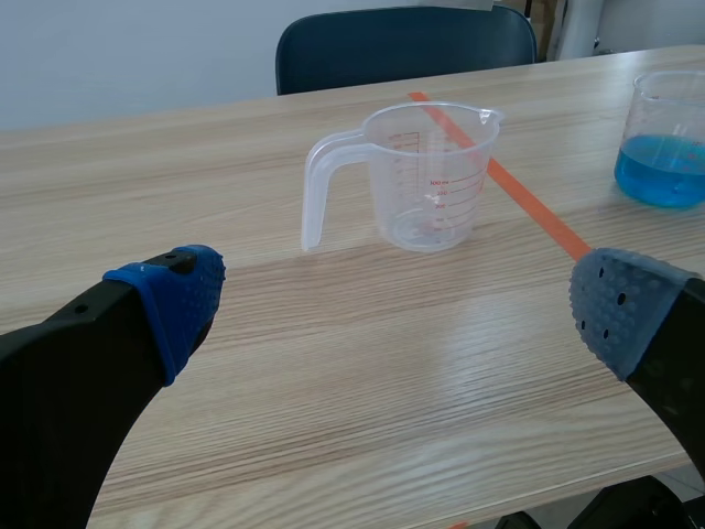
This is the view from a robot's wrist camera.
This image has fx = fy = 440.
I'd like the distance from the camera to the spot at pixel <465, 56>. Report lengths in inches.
29.5 in or so.

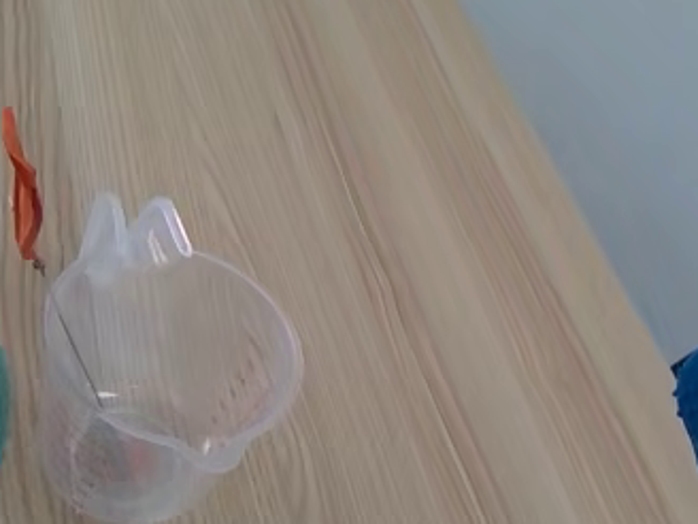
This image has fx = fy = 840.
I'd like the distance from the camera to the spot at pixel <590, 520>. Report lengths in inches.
17.9 in or so.

